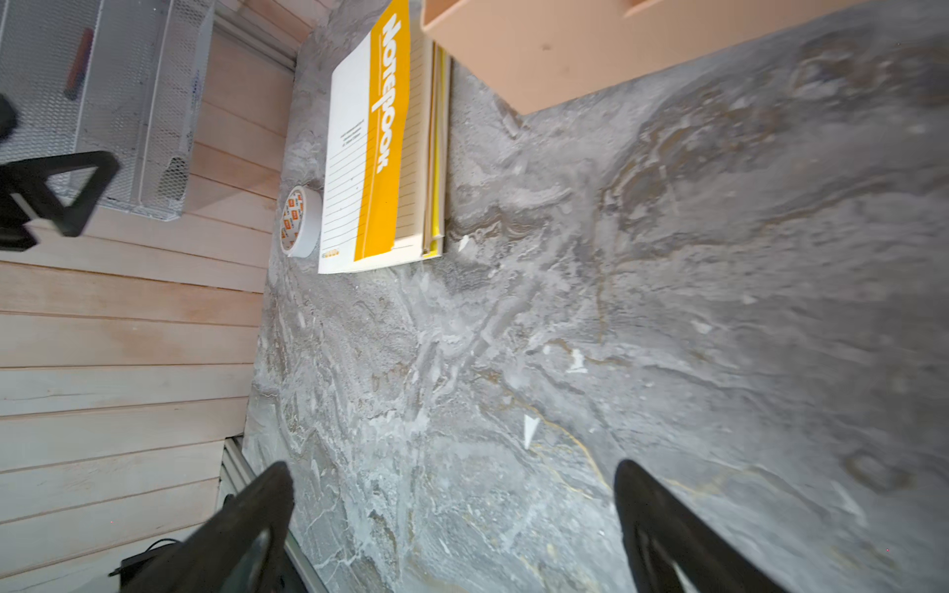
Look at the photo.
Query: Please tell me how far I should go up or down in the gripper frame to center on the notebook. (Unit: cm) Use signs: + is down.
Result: -7
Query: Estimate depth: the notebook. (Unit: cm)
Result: 29
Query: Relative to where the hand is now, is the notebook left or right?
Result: left
